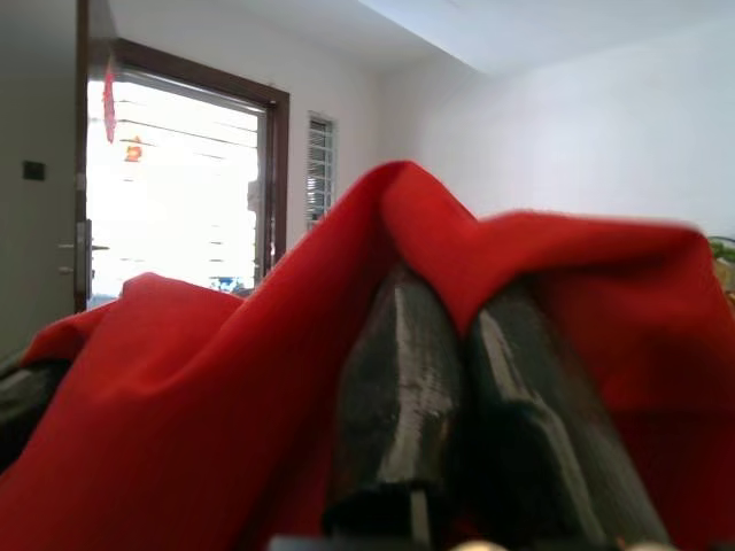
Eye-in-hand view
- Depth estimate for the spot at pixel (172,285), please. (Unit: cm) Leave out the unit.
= 10.7
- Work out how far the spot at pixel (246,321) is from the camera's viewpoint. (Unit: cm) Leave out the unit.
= 7.7
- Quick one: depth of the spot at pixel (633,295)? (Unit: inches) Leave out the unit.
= 2.7
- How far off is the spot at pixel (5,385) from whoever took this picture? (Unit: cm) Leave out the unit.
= 10.2
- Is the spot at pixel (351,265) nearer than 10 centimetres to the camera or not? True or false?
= true
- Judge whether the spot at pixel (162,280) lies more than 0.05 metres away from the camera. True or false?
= true
